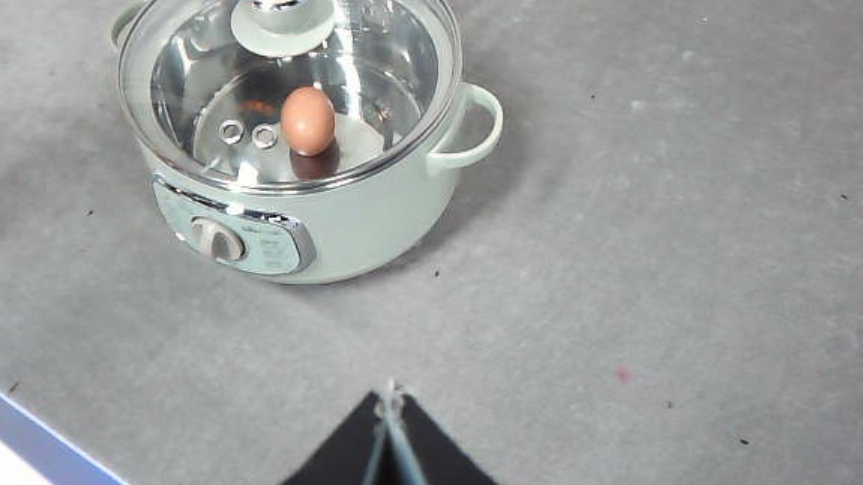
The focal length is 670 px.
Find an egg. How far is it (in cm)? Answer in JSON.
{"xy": [309, 120], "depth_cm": 49.9}
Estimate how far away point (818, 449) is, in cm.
46.1
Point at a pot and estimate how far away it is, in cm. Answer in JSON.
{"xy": [354, 225], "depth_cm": 45.7}
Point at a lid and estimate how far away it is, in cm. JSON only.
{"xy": [369, 44], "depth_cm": 52.9}
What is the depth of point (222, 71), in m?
0.542
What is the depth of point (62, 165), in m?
0.599
